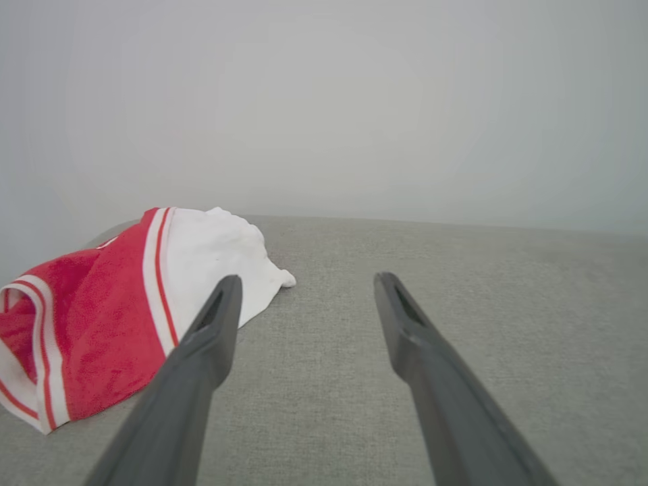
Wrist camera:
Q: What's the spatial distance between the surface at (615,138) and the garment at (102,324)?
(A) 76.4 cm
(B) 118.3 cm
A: (A)
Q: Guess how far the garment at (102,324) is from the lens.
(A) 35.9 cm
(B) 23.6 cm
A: (B)
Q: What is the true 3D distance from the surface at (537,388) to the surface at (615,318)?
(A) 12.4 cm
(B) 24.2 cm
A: (A)
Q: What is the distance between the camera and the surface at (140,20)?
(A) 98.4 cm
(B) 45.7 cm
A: (B)
